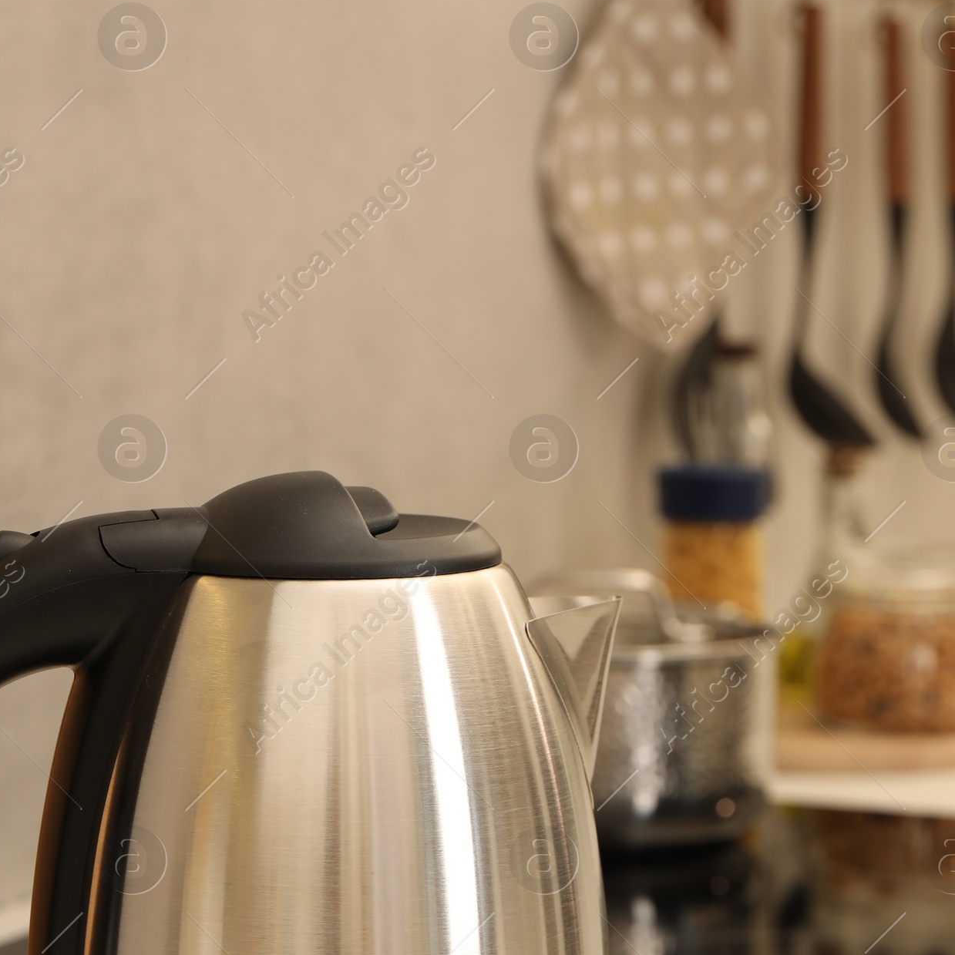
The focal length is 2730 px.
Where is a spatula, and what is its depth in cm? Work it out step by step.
Location: (896, 230)
Endpoints: (889, 15), (904, 433)
Apparent span = sqrt((904 - 889)^2 + (433 - 15)^2) = 418 px
Actual span ≈ 27.0 cm
Distance = focal length * actual span / apparent span = 2730 * 27.0 / 418 = 176.3 cm
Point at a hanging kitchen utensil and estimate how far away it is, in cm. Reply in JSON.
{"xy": [706, 341], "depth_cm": 163.0}
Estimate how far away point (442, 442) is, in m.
1.47
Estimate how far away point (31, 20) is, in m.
1.21
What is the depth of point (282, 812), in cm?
85.8
